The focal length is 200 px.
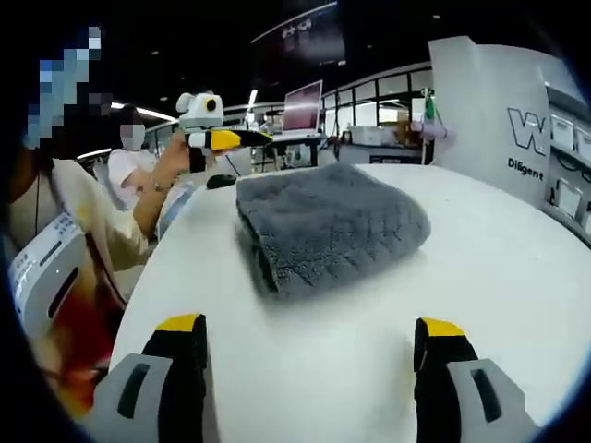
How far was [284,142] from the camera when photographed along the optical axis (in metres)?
0.717

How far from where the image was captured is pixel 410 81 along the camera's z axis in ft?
8.491

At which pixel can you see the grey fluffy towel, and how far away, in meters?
(328,231), 0.154 meters

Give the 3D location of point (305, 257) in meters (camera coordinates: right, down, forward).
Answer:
(-0.001, 0.019, 0.139)

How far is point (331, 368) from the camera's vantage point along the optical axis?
0.100 m

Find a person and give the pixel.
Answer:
(113, 221)

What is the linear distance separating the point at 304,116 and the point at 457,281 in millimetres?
854

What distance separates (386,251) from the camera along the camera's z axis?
165 mm

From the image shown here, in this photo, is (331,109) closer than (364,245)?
No

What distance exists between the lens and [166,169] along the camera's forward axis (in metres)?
0.285

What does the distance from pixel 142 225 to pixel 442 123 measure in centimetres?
304.3

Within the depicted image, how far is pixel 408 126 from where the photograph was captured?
2174 mm

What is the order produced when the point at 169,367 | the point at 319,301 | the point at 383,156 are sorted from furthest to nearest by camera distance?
the point at 383,156 → the point at 319,301 → the point at 169,367

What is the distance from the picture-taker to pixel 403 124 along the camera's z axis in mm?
2198

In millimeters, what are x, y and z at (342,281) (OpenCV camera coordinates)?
(28, 41, 151)

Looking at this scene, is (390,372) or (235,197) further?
(235,197)

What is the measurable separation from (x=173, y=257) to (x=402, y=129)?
2.909 meters

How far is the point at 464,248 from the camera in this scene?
20.3 cm

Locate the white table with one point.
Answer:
[499,277]

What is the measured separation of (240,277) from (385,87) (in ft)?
15.786
